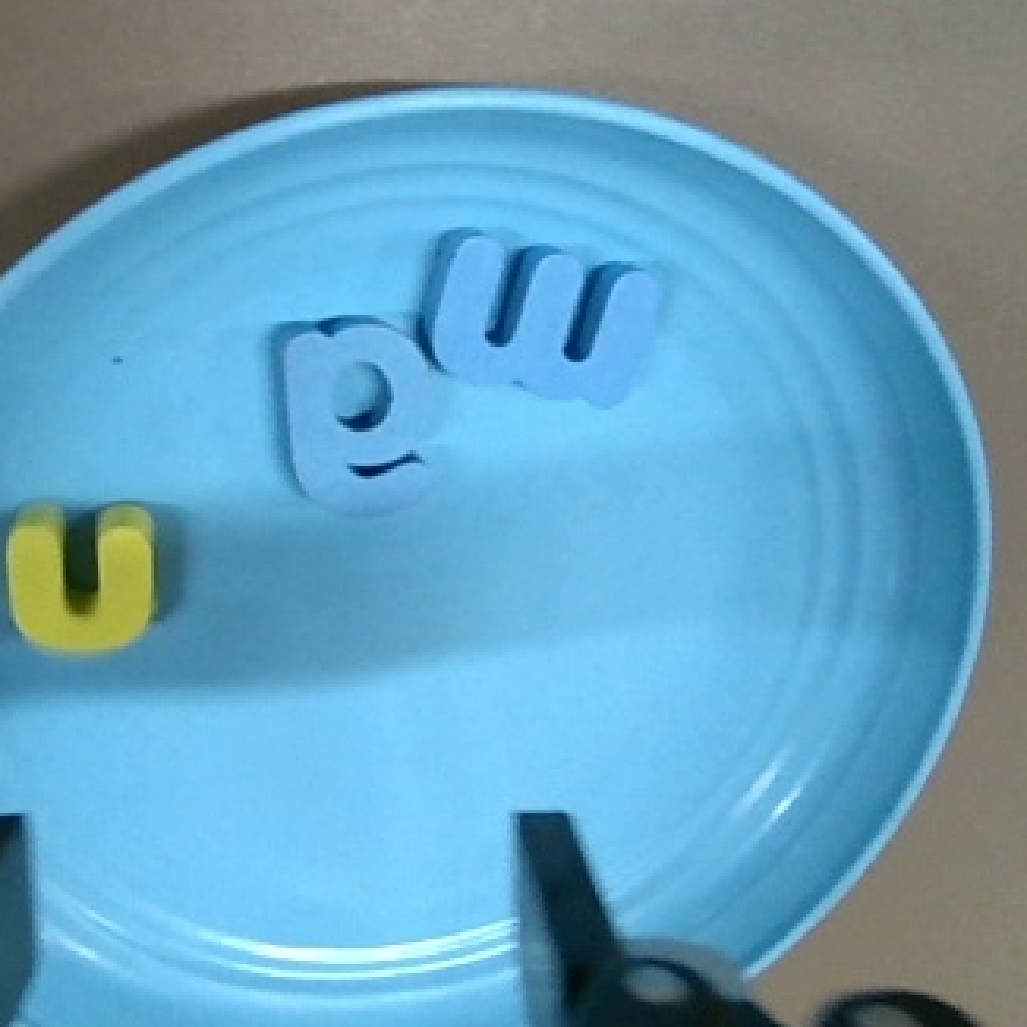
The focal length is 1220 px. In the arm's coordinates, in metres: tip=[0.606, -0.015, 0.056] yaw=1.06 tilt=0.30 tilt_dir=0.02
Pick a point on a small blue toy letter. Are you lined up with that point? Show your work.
Small blue toy letter: at (357, 464)
Going straight down, the gripper lands at: (239, 645)
Error right in the image: about 0.021 m
Error up in the image: about 0.035 m
Image right, in the arm's axes = (cos(yaw), sin(yaw)) = (cos(1.06), sin(1.06)) = (0.489, 0.872)
Image up, in the arm's axes = (-sin(yaw), cos(yaw)) = (-0.872, 0.489)
Move = error right * image right + error up * image up = 0.021 * (0.489, 0.872) + 0.035 * (-0.872, 0.489) = (-0.020, 0.035) m
Target = tip + move = (0.606, -0.015) + (-0.020, 0.035) = (0.586, 0.020) m
Length of the move = sqrt((-0.020)^2 + 0.035^2) = 0.040 m
Lined up (within 0.02 m)? 0.040 >= 0.02, so no
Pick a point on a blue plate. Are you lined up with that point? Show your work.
Blue plate: at (678, 615)
Going straight down, the gripper lands at: (239, 645)
Error right in the image: about 0.083 m
Error up in the image: about -0.004 m
Image right, in the arm's axes = (cos(yaw), sin(yaw)) = (cos(1.06), sin(1.06)) = (0.489, 0.872)
Image up, in the arm's axes = (-sin(yaw), cos(yaw)) = (-0.872, 0.489)
Move = error right * image right + error up * image up = 0.083 * (0.489, 0.872) + (-0.004) * (-0.872, 0.489) = (0.044, 0.070) m
Target = tip + move = (0.606, -0.015) + (0.044, 0.070) = (0.650, 0.055) m
Length of the move = sqrt(0.044^2 + 0.070^2) = 0.083 m
Lined up (within 0.02 m)? 0.083 >= 0.02, so no
